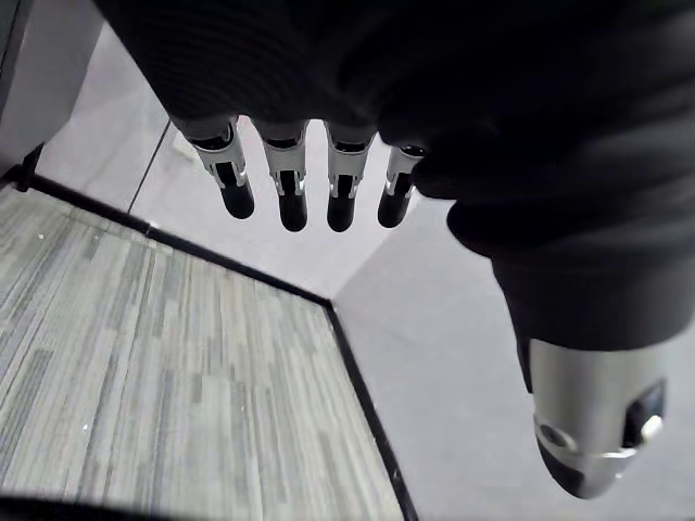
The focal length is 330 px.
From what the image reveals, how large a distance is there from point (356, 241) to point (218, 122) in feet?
4.200

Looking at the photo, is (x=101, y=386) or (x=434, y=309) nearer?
(x=101, y=386)

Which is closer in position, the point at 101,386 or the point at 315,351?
the point at 101,386

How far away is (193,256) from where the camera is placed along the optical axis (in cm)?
116.5

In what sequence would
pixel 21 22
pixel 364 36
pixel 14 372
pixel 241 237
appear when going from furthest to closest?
1. pixel 241 237
2. pixel 14 372
3. pixel 21 22
4. pixel 364 36

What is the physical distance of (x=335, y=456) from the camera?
2.878 feet

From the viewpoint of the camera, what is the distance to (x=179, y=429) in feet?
2.208

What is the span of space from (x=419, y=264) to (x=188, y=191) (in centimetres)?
85.1

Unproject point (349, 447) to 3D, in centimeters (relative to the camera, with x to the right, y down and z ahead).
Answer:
(-1.7, 49.9, 93.0)

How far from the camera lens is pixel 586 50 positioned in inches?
1.64

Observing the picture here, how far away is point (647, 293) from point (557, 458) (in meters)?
0.088

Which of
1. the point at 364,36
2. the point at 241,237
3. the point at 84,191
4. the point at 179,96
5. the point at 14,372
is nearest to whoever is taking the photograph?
the point at 364,36

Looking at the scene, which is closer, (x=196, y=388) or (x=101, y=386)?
(x=101, y=386)

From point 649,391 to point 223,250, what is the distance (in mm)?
1272

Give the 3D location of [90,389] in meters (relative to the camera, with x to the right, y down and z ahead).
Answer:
(-0.504, 0.223, 0.624)

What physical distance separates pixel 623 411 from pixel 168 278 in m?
1.109

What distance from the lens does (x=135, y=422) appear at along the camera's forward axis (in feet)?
2.063

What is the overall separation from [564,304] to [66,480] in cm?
72.7

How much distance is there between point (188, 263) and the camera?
3.651 ft

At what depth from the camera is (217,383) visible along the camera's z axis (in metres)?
0.814

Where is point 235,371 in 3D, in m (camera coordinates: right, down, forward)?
(-0.323, 0.269, 0.882)

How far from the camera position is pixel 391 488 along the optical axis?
91.4cm

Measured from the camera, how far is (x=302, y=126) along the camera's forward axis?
0.372 feet
